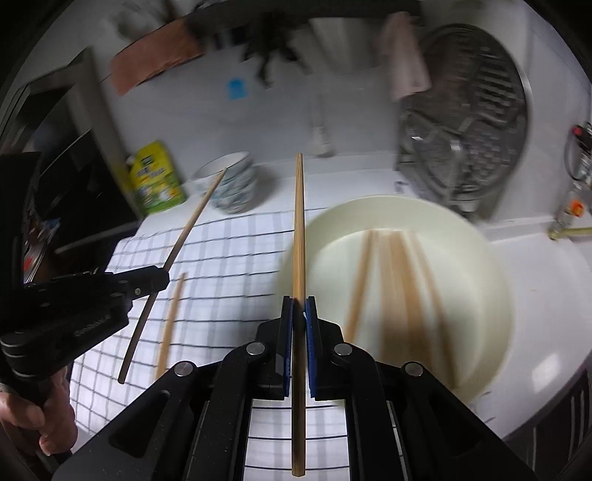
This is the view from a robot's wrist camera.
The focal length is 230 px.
The cloth at column 229, row 266 sits 14.3 in from the camera.
The spot at column 418, row 292 sits 10.3 in from the camera.
The spot at column 144, row 217 sits 20.3 in from the camera.
The spot at column 362, row 328 sits 9.7 in from the camera.
The spot at column 180, row 187 sits 20.2 in from the camera.
The spot at column 135, row 132 sits 15.6 in from the camera.
The spot at column 477, row 350 lies at roughly 7.6 in from the camera.
